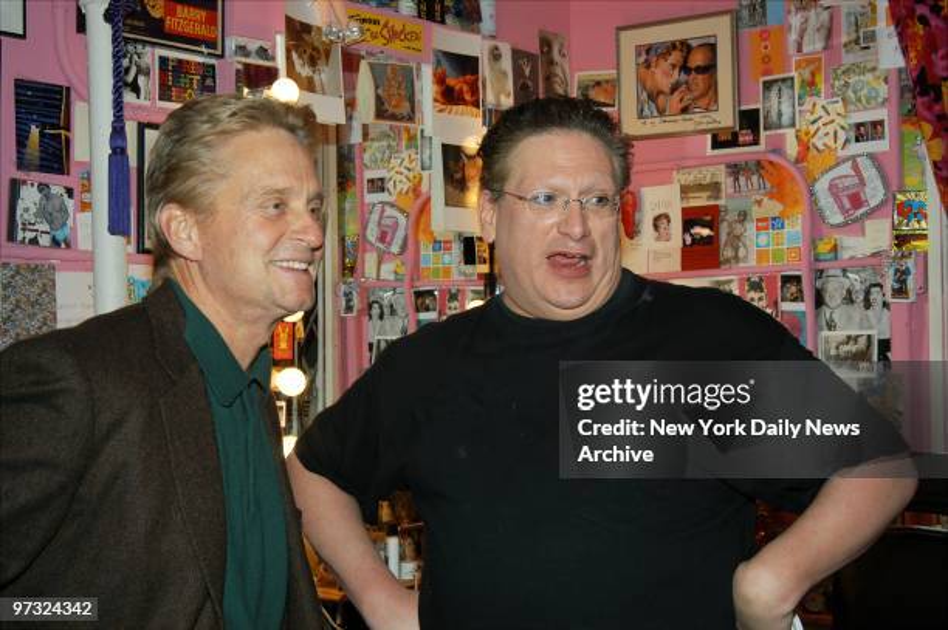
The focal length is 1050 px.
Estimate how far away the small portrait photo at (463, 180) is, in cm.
336.1
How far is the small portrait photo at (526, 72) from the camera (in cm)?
368.6
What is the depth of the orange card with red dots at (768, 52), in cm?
361.1
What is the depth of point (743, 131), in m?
3.656
